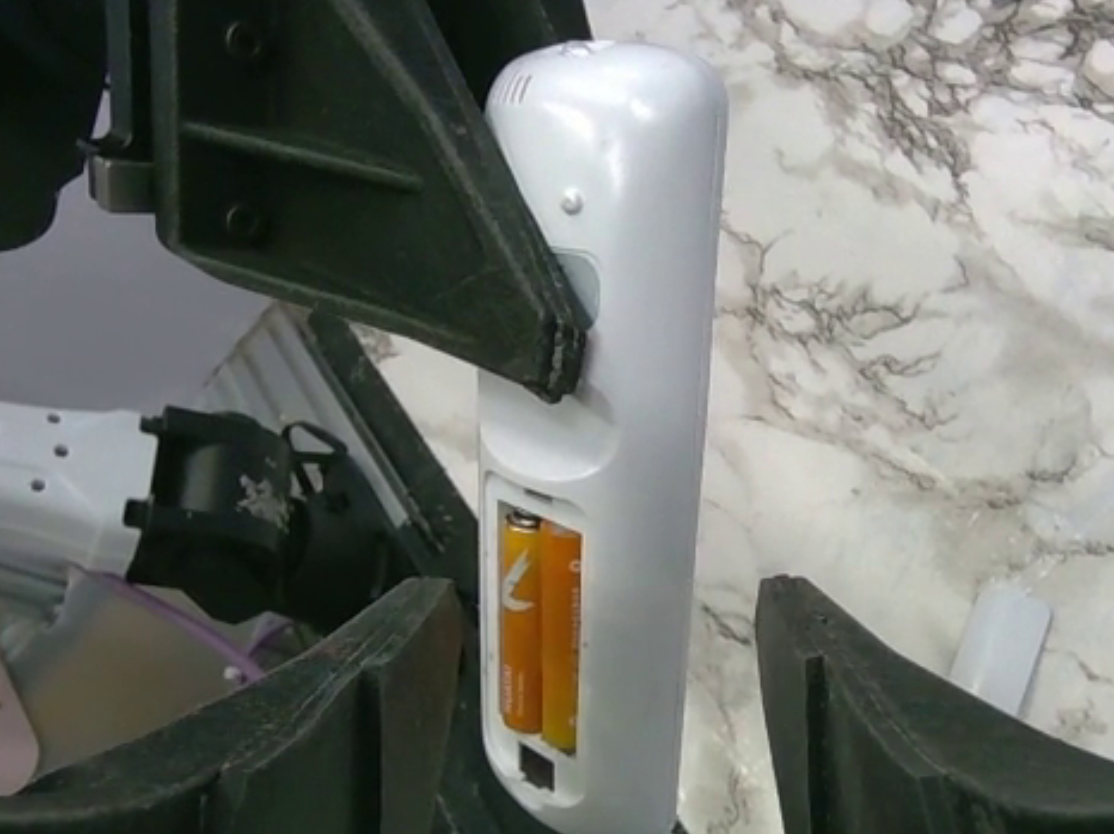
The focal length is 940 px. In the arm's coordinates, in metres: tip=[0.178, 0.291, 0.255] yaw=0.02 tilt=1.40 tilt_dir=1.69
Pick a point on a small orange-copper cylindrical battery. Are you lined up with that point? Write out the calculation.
Small orange-copper cylindrical battery: at (519, 531)
Spot straight below the gripper: (631, 613)
Error right in the image ≈ -0.017 m
Error up in the image ≈ 0.015 m
Image right, in the arm's axes = (cos(yaw), sin(yaw)) = (cos(0.02), sin(0.02)) = (1.000, 0.020)
Image up, in the arm's axes = (-sin(yaw), cos(yaw)) = (-0.020, 1.000)
Move = error right * image right + error up * image up = -0.017 * (1.000, 0.020) + 0.015 * (-0.020, 1.000) = (-0.017, 0.015) m
New position = tip + move = (0.178, 0.291) + (-0.017, 0.015) = (0.161, 0.306) m
Distance to move = sqrt((-0.017)^2 + 0.015^2) = 0.023 m
Lined up (within 0.02 m)? 0.023 >= 0.02, so no
